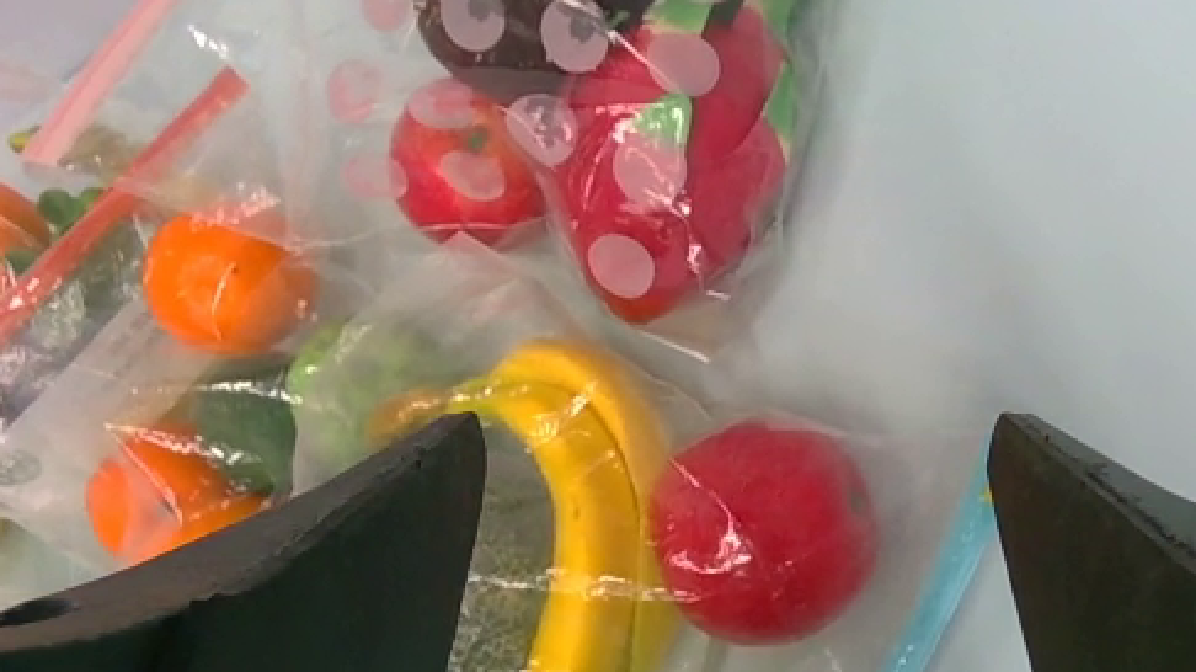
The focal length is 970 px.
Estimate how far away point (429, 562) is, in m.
0.123
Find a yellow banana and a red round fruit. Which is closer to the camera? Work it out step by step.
Yellow banana: pixel (579, 368), depth ≈ 35.7 cm
Red round fruit: pixel (764, 520), depth ≈ 30.3 cm
Depths: 30.3 < 35.7
Closer to the camera: red round fruit
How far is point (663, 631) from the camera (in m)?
0.345
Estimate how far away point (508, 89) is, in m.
0.332
